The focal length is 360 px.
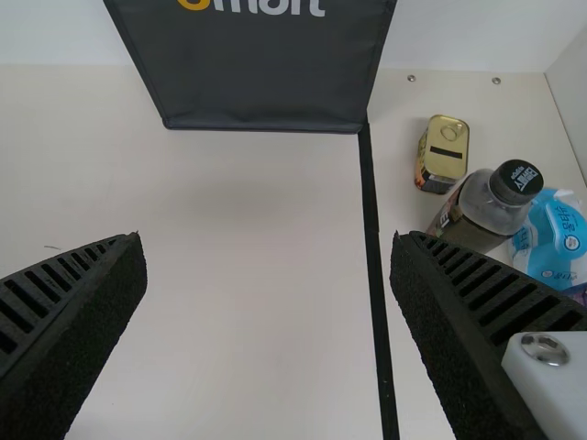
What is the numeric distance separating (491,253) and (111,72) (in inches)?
25.28

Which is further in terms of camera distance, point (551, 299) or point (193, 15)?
point (193, 15)

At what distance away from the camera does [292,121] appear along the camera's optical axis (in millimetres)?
529

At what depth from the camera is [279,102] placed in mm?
496

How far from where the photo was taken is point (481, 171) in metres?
0.365

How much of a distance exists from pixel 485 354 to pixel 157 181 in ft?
1.644

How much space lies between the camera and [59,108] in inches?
22.02

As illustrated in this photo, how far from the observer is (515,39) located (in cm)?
55.2

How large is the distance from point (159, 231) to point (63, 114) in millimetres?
268

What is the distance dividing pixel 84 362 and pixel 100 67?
2.150 ft

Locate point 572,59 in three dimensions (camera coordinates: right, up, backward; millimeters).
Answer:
(427, 246, -546)

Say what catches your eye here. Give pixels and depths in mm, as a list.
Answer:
- can [442,151]: 477 mm
- blue packet [555,240]: 408 mm
- dark-capped bottle [485,209]: 344 mm

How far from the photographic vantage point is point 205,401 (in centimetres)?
38.9

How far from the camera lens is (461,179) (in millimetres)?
463

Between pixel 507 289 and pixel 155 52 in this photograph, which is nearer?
pixel 507 289

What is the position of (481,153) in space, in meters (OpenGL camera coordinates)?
(0.278, 0.099, -0.534)

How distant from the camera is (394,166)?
0.522 metres

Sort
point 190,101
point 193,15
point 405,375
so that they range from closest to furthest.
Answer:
1. point 193,15
2. point 405,375
3. point 190,101
